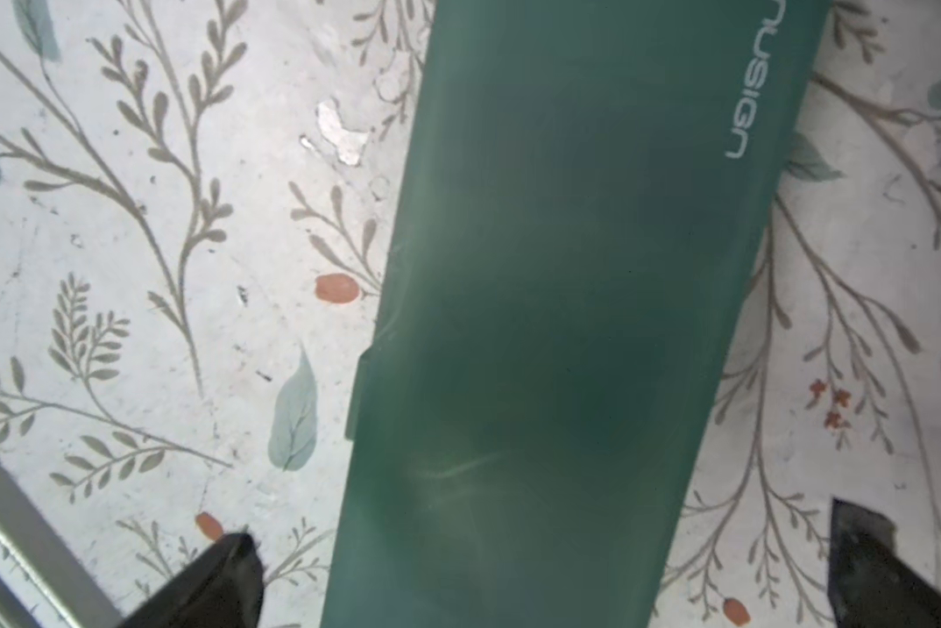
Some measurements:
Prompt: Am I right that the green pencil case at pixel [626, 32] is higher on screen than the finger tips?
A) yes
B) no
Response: A) yes

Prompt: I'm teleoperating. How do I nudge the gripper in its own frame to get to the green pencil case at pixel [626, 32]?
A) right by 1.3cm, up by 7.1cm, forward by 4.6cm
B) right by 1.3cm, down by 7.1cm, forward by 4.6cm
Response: A) right by 1.3cm, up by 7.1cm, forward by 4.6cm

